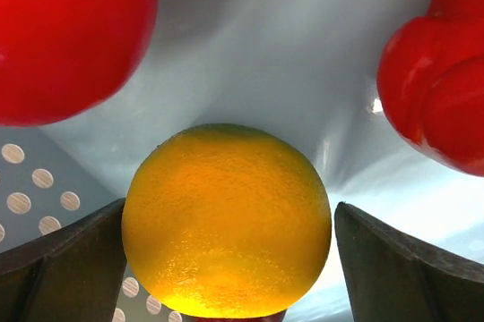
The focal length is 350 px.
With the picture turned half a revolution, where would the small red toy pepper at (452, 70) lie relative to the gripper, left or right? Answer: left
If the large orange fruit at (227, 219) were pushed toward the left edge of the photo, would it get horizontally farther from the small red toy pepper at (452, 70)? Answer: yes
